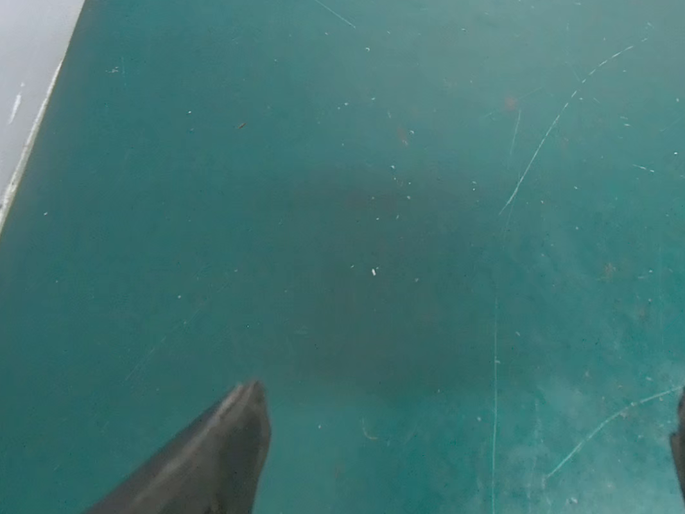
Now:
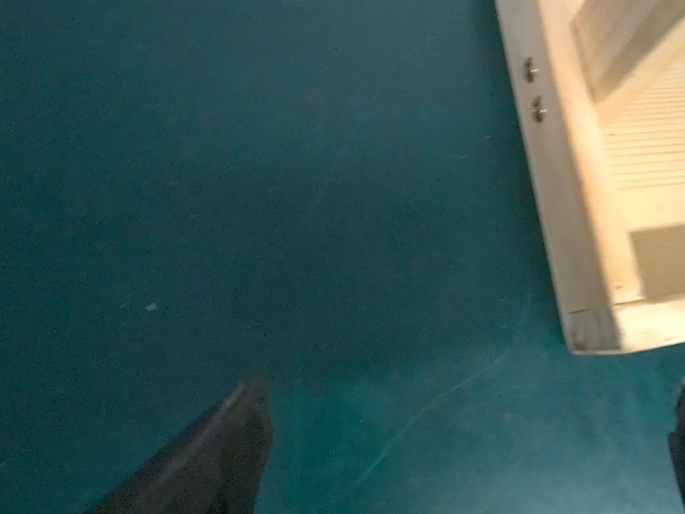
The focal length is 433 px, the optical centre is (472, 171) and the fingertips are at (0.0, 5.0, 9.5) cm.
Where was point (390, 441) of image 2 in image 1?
[582, 439]
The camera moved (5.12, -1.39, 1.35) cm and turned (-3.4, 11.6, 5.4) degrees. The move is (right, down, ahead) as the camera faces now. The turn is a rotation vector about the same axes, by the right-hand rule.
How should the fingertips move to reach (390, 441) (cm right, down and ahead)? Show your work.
Match in image 1: (582, 439)
Lens distortion: small
Without the rotation = (582, 439) rotated by (3.4, -11.6, -5.4) degrees = (512, 390)
Disparity in x = 512 - 390 = 122 px
Pixels from centre = 512 - 472 = 40 px
Depth = (focal length × move right - pixels from centre × move ahead) / disparity = (433 × 5.12 - 40 × 1.35) / 122 = (2216.96 - 54) / 122 = 2162.96 / 122 = 17.7 cm
Right of the camera ≈ -3.4 cm
Down from the camera ≈ 10.3 cm
Offset = (right, down, depth) - fingertips = (-3.4, 10.3, 17.7) - (0.0, 5.0, 9.5) = (-3.4, 5.3, 8.2) cm
Between the fingers? no
